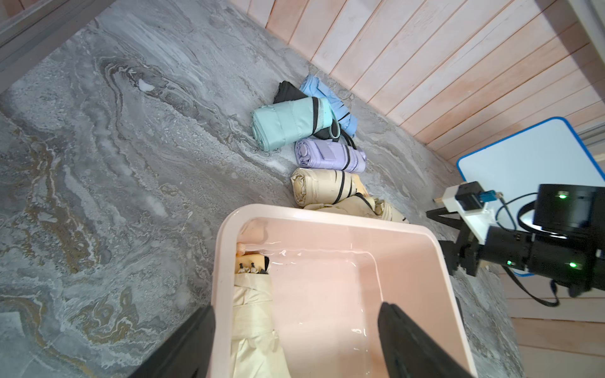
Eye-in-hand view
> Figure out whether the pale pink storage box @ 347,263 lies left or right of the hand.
Right.
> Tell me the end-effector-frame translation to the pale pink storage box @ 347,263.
0.089m right / 0.184m down / 0.220m forward.
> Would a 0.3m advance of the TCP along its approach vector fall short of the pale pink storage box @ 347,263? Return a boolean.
False
